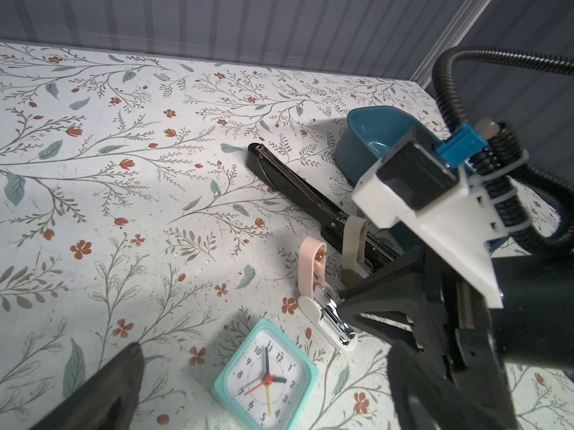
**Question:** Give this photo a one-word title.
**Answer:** Reaching

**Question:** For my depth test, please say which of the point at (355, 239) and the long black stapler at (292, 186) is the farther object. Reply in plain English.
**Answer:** Between the point at (355, 239) and the long black stapler at (292, 186), the greater distance from the camera belongs to the long black stapler.

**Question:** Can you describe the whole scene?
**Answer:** A black robot gripper with a white mount and ribbed cables reaches over a surface covered in a floral pattern of leaves and small orange flowers. Near it are a small pink and white stapler, a long black stapler and a mint clock. A teal container sits behind the arm, and a grey panelled surface is in the background.

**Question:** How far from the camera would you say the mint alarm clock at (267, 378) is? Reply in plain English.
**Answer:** The mint alarm clock at (267, 378) has a depth from the camera of 18 centimetres.

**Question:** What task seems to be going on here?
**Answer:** A robot arm seems to be reaching for or handling a small stapler on the table.

